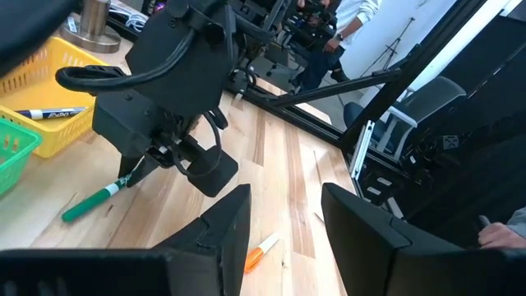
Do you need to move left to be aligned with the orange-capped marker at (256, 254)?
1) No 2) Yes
2) Yes
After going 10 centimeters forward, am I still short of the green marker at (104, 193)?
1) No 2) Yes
2) Yes
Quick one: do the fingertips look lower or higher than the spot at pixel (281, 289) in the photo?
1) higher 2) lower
1) higher
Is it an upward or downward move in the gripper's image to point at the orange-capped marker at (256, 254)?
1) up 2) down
2) down
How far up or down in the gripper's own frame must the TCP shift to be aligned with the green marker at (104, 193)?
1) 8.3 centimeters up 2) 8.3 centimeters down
2) 8.3 centimeters down
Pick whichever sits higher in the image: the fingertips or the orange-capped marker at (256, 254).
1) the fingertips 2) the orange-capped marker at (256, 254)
1) the fingertips
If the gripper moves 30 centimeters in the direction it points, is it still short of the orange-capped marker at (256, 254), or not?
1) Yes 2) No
2) No
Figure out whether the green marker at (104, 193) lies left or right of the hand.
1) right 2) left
2) left
